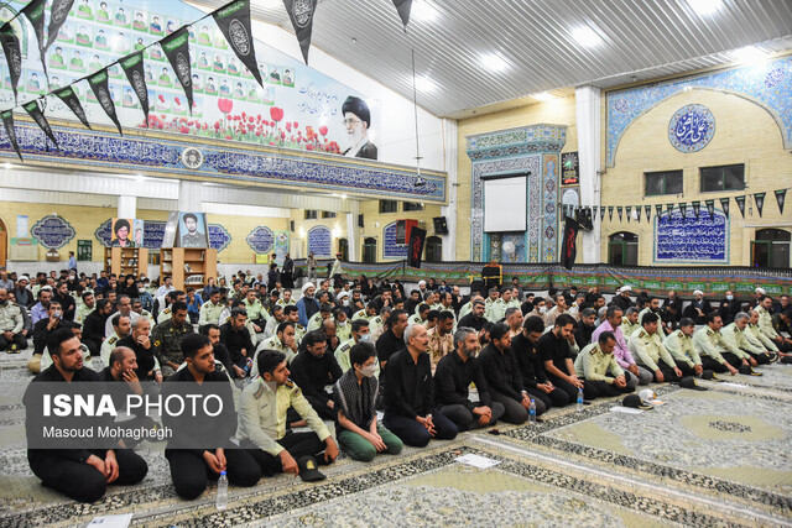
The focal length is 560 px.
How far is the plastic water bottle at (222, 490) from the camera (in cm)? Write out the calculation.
Opposite edges: (222, 470), (221, 510)
Physical size ≈ 18.9 cm
Size in the image = √((222 − 221)² + (510 − 470)²) = 40 px
Distance = focal length × physical size / size in the image = 560 × 18.9 / 40 = 264.6 cm
